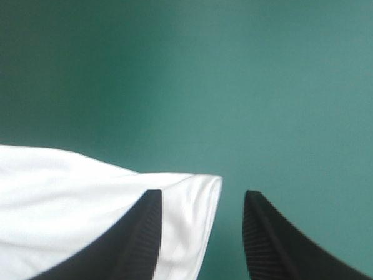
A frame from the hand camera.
To face the bare teal-green cover located at (x=299, y=89) head-on, the hand should translate 9cm right and 1cm up.
Along the gripper's pointing direction, the bare teal-green cover located at (x=299, y=89) lies ahead of the fingertips by 18cm.
